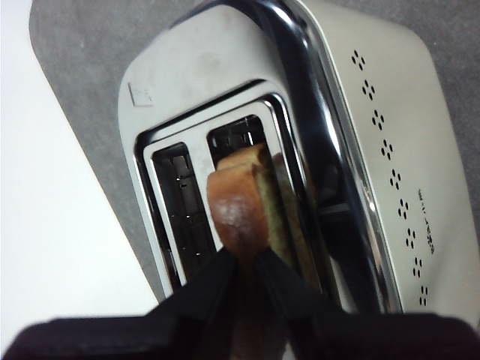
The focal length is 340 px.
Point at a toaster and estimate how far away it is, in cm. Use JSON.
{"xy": [331, 84], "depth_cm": 13.0}
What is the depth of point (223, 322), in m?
0.101
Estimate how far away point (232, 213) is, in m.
0.120
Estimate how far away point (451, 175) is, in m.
0.225
